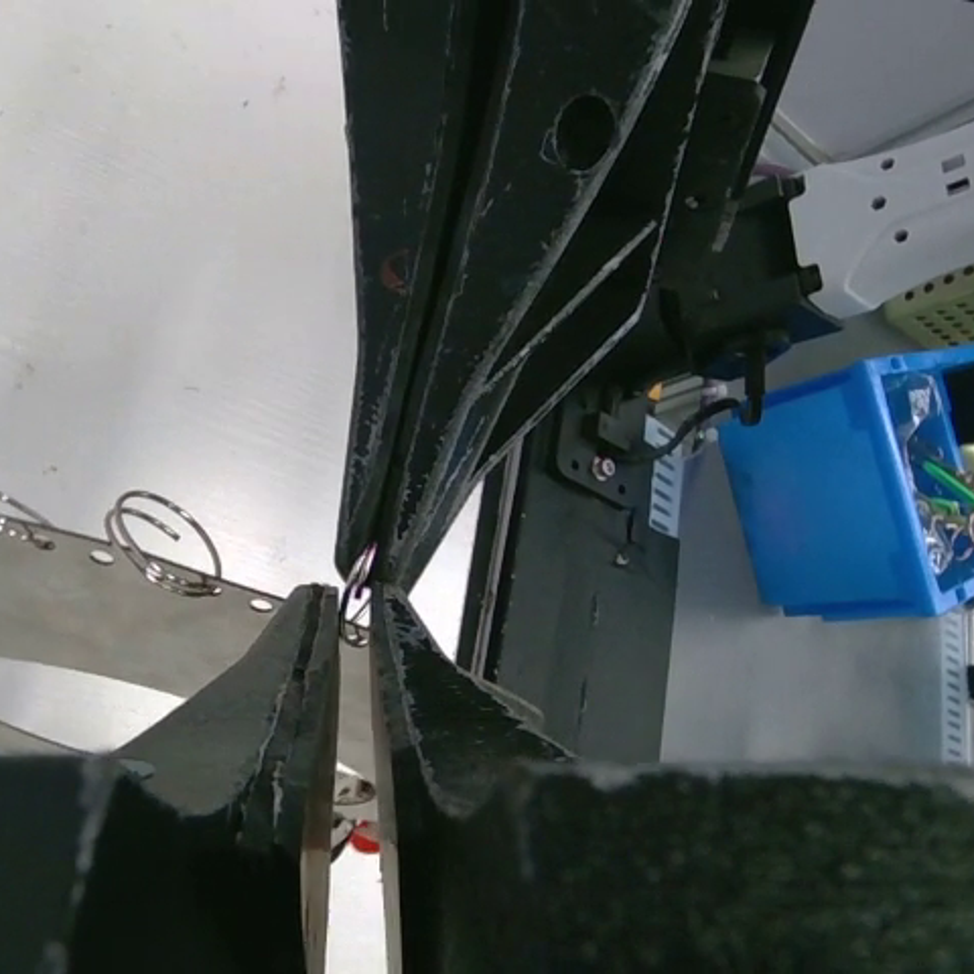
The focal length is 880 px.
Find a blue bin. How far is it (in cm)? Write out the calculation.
Location: (820, 475)
Endpoints: (857, 364), (905, 615)
Span in pixels = √((905 − 857)² + (615 − 364)²) = 256 px
Real span ≈ 15.0 cm
Distance from the camera = focal length × real span / span in pixels = 880 × 15.0 / 256 = 51.6 cm
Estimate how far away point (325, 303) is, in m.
0.44
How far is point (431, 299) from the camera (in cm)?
13.5
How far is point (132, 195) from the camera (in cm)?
39.7
